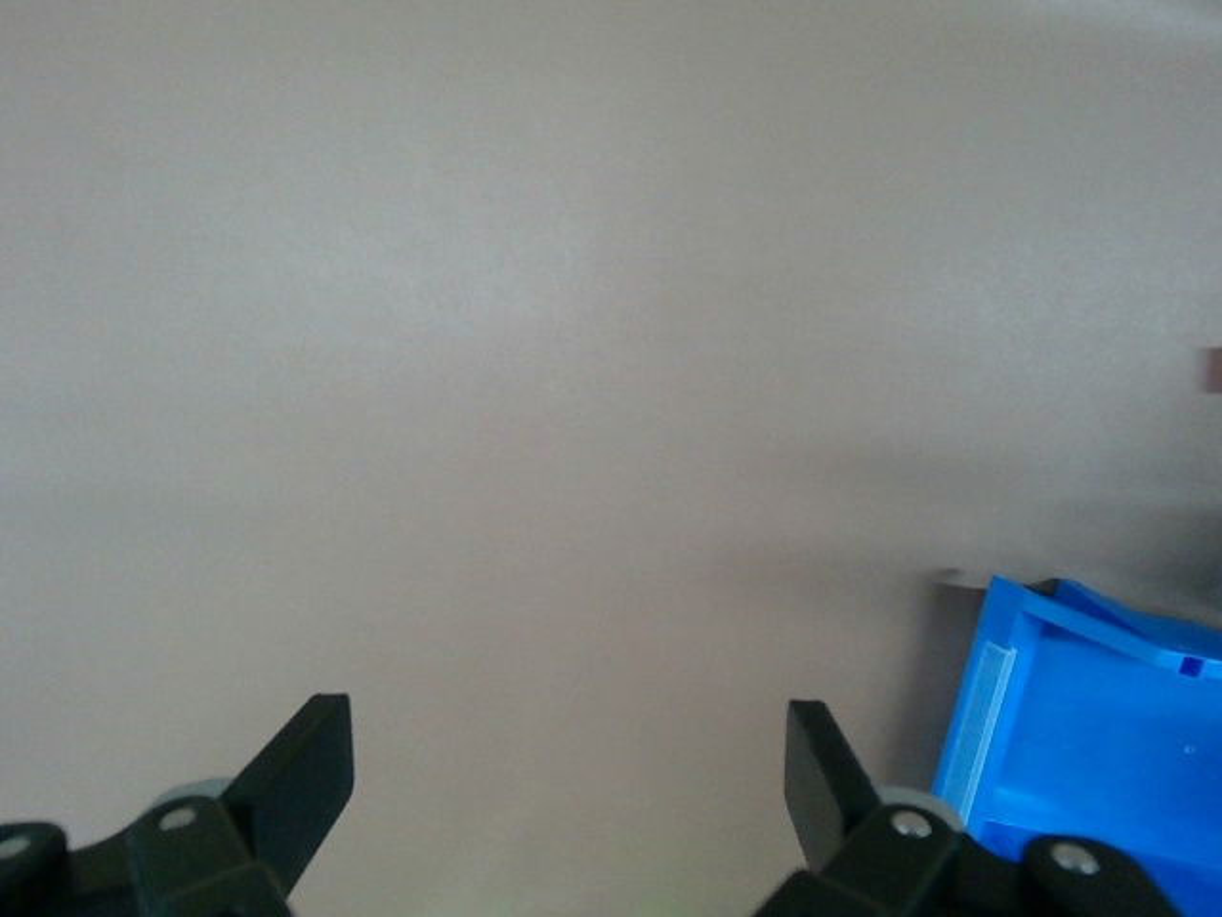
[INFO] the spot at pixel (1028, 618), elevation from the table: 58 millimetres
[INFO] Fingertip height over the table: 443 millimetres
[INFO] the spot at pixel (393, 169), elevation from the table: 0 millimetres
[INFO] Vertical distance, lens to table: 593 millimetres
